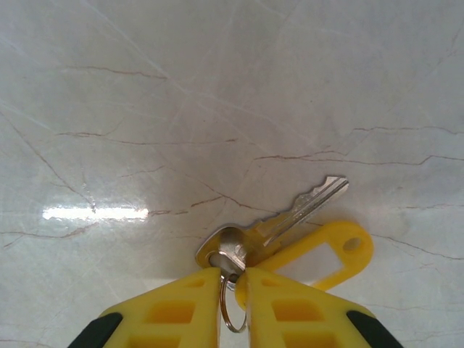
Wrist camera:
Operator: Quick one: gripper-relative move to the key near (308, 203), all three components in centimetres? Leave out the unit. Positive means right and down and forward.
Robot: (+2.3, -2.6, +0.7)
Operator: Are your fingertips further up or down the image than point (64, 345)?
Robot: up
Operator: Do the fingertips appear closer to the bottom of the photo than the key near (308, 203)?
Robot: yes
